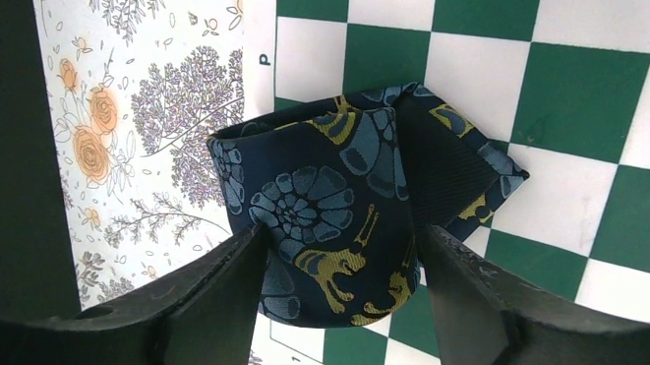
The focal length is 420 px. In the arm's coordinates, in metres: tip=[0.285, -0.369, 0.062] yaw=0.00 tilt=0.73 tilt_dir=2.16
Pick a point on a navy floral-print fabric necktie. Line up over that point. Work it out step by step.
Navy floral-print fabric necktie: pixel (353, 167)
Spot straight below the gripper: (345, 232)
Error right in the picture ≈ 0.005 m
Error up in the picture ≈ 0.025 m
Picture right, in the arm's axes = (cos(yaw), sin(yaw)) = (cos(0.00), sin(0.00)) = (1.000, 0.000)
Picture up, in the arm's axes = (-sin(yaw), cos(yaw)) = (0.000, 1.000)
Move = error right × picture right + error up × picture up = 0.005 × (1.000, 0.000) + 0.025 × (0.000, 1.000) = (0.005, 0.025) m
Goal = tip + move = (0.285, -0.369) + (0.005, 0.025) = (0.290, -0.344) m
Distance to move = √(0.005² + 0.025²) = 0.025 m
Lined up already (within 0.02 m)? 0.025 ≥ 0.02, so no
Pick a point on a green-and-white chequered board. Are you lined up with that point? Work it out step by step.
Green-and-white chequered board: pixel (584, 39)
Spot straight below the gripper: (345, 232)
Error right in the picture ≈ 0.067 m
Error up in the picture ≈ 0.065 m
Picture right, in the arm's axes = (cos(yaw), sin(yaw)) = (cos(0.00), sin(0.00)) = (1.000, 0.000)
Picture up, in the arm's axes = (-sin(yaw), cos(yaw)) = (0.000, 1.000)
Move = error right × picture right + error up × picture up = 0.067 × (1.000, 0.000) + 0.065 × (0.000, 1.000) = (0.067, 0.065) m
Goal = tip + move = (0.285, -0.369) + (0.067, 0.065) = (0.352, -0.304) m
Distance to move = √(0.067² + 0.065²) = 0.093 m
Lined up (within 0.02 m)? 0.093 ≥ 0.02, so no
